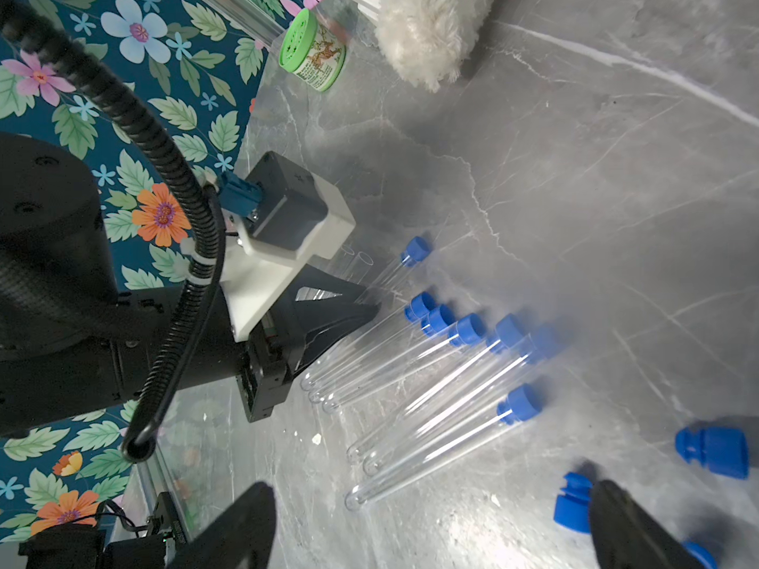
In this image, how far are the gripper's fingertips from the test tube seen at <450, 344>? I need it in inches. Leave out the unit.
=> 5.4
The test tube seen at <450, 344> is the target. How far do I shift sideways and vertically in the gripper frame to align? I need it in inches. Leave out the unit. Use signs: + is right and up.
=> [+0.6, -1.5]
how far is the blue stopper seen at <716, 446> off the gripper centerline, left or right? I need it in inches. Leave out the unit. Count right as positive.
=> +4.0
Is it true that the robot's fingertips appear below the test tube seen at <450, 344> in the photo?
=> yes
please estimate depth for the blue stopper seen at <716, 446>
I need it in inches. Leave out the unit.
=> 4.9
